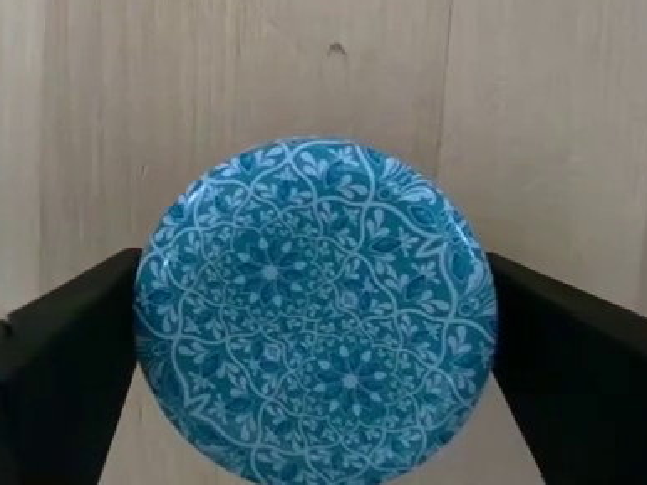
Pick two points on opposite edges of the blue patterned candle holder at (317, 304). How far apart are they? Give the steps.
Actual size ≈ 5.9 cm
Edge pixels: (136, 312), (495, 312)
Size in pixels = 495 − 136 = 359 px
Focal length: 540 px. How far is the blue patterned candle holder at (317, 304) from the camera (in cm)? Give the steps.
Depth = focal length × actual size / size in pixels = 540 × 5.9 / 359 = 8.9 cm
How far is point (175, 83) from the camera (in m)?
0.128
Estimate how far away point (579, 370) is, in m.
0.076
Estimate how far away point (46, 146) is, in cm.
13.2
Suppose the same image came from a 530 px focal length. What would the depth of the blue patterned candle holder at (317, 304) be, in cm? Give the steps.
Depth = focal length × actual size / size in pixels = 530 × 5.9 / 359 = 8.7 cm
